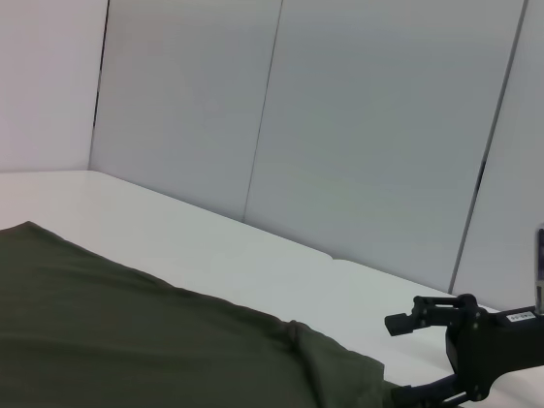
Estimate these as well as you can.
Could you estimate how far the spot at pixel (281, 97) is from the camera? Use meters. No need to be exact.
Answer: 0.99
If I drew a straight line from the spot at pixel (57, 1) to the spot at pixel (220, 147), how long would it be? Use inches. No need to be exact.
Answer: 15
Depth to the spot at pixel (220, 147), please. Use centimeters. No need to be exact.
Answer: 106
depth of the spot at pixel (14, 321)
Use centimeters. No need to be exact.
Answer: 55
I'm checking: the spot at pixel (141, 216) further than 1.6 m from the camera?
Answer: nope
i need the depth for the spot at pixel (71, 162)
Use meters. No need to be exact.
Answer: 1.17
